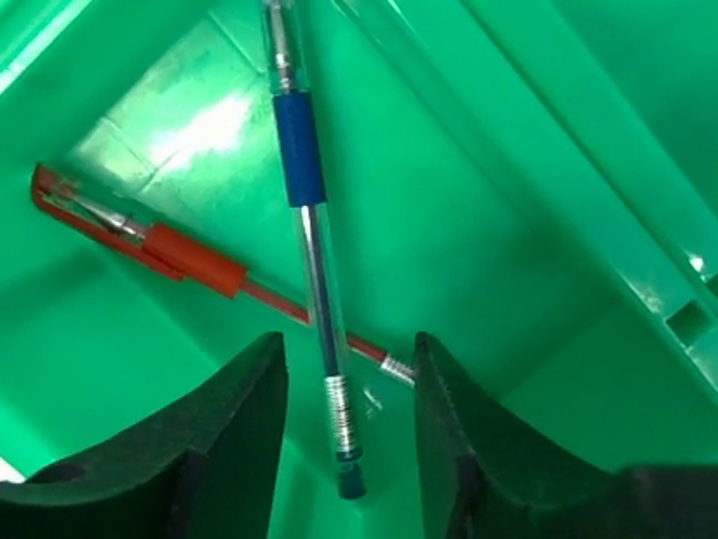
The depth of the spot at column 16, row 461 is 0.132 metres.
As the crow flies, the spot at column 548, row 81 to the spot at column 119, row 325 is 0.125 metres.
The distance from the camera to the spot at column 548, row 81 comes out to 0.114 metres.
The camera is separated from the spot at column 119, row 325 by 0.181 metres.
By my estimate, the spot at column 365, row 175 is 0.194 metres from the camera.
The spot at column 112, row 51 is more remote from the camera than the spot at column 699, row 361 by 0.044 metres.
The distance from the camera to the spot at column 236, row 241 is 0.199 metres.
